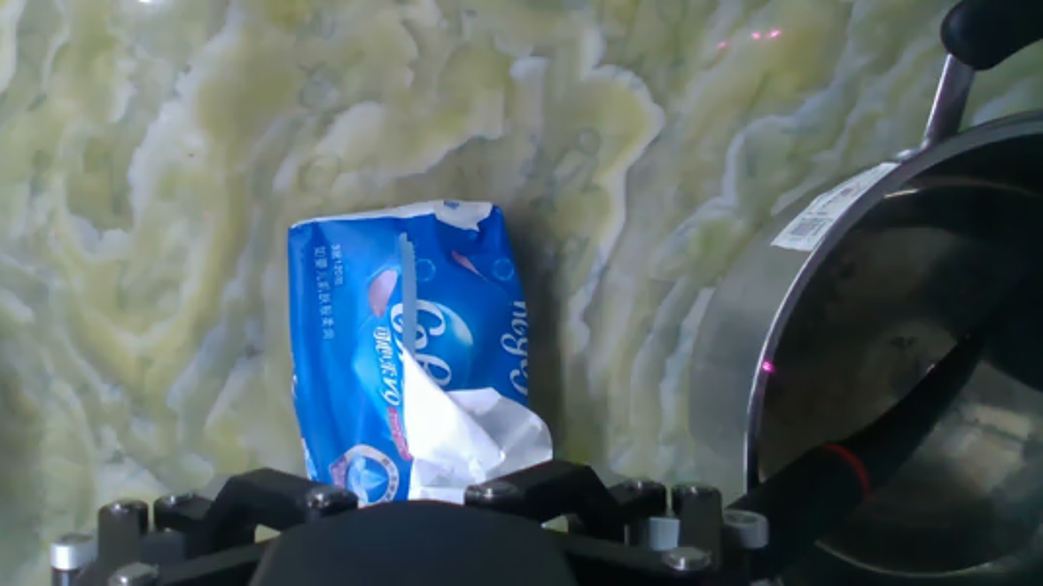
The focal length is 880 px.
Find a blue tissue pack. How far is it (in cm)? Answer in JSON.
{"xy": [353, 267], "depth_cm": 38.2}
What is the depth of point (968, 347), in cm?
35.9
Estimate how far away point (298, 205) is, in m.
0.42
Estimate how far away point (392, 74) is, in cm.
42.3
